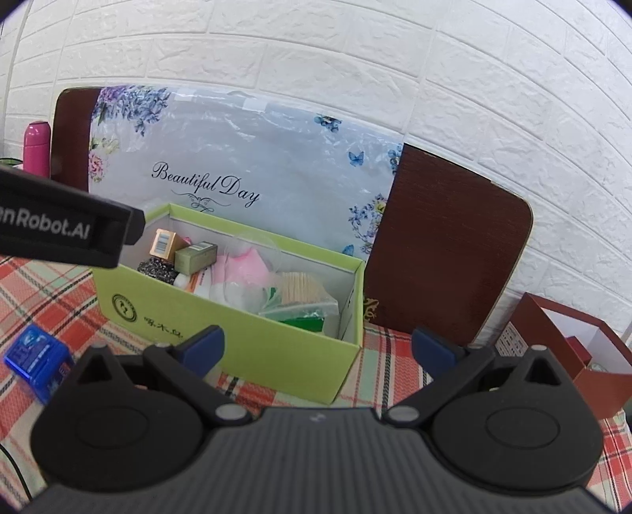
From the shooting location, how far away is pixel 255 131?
33.6cm

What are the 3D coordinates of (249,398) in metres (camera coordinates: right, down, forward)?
(-0.063, 0.135, 0.251)

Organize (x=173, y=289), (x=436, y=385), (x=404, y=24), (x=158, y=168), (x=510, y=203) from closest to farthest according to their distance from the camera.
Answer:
(x=436, y=385)
(x=173, y=289)
(x=404, y=24)
(x=510, y=203)
(x=158, y=168)

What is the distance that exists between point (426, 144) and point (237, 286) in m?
0.288

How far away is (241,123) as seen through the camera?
334mm

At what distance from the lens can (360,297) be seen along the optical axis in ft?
0.955

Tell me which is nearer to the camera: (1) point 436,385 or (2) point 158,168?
(1) point 436,385

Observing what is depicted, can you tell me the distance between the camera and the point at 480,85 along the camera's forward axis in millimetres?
292

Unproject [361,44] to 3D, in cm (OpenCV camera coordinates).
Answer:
(5.7, -26.6, 29.7)

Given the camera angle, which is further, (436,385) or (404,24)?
(404,24)

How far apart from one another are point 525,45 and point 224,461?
1.635 ft

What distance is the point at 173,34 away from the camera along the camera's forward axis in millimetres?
309

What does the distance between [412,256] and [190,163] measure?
32.2 centimetres

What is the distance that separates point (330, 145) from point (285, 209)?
0.322 ft

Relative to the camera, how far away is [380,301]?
15.80 inches

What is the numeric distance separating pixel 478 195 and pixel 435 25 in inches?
9.22

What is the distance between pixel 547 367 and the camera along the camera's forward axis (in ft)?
0.217

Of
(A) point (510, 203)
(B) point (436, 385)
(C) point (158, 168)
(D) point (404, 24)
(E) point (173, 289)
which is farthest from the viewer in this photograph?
(C) point (158, 168)

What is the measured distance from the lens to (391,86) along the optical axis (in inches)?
12.39

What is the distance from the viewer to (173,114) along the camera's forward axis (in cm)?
33.7

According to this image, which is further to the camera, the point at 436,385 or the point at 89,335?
the point at 89,335

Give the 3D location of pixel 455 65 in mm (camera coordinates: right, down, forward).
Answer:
(178, -244, 287)

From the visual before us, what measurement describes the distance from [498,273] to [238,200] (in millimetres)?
373
